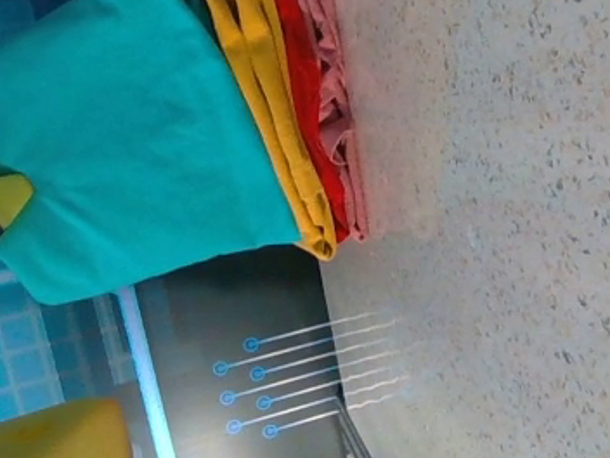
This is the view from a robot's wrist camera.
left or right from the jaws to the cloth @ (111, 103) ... Left.
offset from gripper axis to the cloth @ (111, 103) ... Left: 7.0 in and down: 2.8 in.
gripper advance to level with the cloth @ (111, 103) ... 12.8 in.
